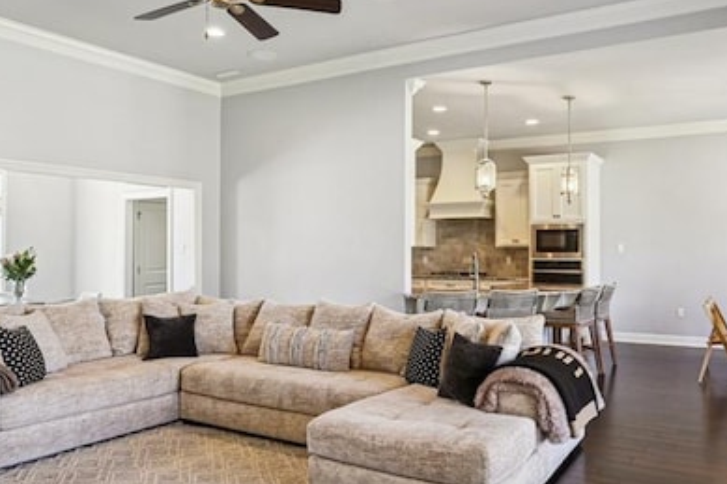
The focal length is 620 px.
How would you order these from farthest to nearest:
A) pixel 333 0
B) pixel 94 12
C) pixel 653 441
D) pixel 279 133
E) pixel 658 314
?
pixel 658 314
pixel 279 133
pixel 94 12
pixel 653 441
pixel 333 0

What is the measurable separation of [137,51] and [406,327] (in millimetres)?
3986

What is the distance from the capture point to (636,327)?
8.42 meters

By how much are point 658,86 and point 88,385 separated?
5920 millimetres

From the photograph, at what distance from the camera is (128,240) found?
903 cm

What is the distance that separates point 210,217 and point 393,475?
5.09m

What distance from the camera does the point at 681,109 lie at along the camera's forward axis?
7226 millimetres

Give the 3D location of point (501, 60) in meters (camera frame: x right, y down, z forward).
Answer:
(1.25, -1.63, 5.43)

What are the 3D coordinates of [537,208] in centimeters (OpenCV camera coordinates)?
(253, -49, 873)

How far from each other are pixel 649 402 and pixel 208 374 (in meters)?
3.58

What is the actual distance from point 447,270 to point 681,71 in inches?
202

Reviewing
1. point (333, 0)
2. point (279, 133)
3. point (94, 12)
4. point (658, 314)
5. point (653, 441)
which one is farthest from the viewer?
point (658, 314)

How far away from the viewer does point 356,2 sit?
4854 mm

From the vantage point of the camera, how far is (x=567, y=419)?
3.16 meters

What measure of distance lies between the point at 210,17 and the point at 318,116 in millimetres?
1669

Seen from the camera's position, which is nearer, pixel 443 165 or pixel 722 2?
pixel 722 2

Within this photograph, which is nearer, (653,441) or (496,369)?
(496,369)

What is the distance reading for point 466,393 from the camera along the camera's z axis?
11.2 ft

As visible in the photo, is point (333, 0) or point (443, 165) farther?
point (443, 165)

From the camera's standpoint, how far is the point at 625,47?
4.83m

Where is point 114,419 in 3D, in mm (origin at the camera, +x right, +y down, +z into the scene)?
(-1659, 1199, 4374)

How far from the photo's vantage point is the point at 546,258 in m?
8.60

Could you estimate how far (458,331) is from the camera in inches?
157
